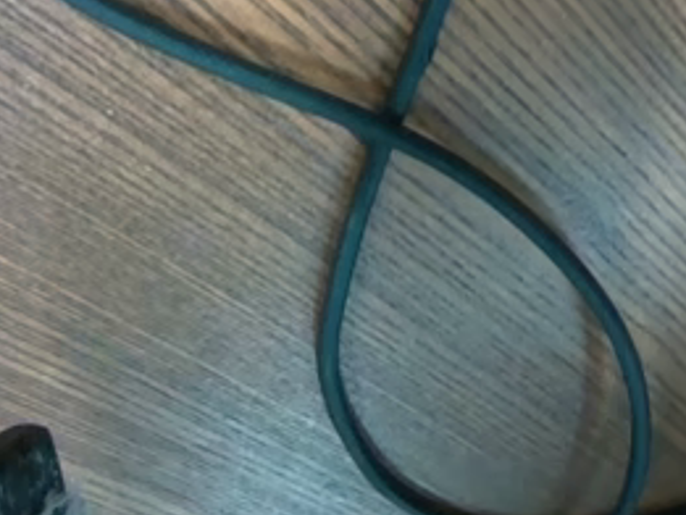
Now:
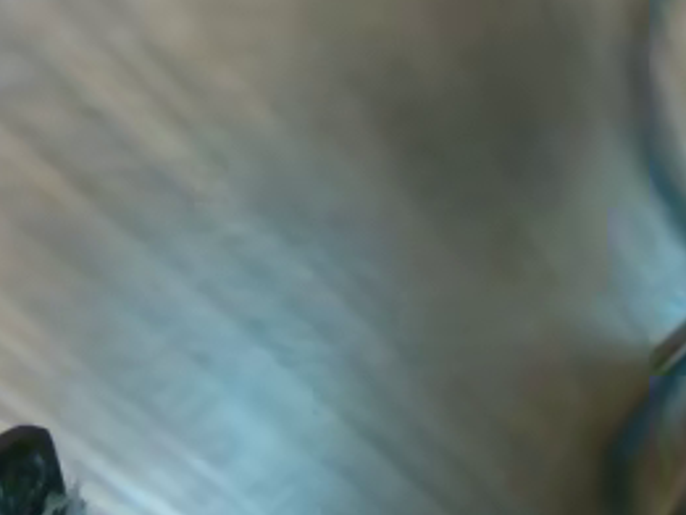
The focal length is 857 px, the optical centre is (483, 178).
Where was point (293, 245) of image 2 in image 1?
out of view
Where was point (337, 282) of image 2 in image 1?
out of view
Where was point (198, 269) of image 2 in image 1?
out of view
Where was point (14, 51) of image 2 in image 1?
out of view
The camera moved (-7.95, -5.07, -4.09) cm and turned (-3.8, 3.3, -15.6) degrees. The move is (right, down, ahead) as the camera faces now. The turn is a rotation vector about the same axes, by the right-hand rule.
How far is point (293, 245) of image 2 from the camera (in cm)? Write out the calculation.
Match in image 1: out of view, so can't triangulate
Depth ≈ 15.8 cm
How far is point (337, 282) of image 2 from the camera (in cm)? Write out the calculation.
Match in image 1: out of view, so can't triangulate
Depth ≈ 16.5 cm
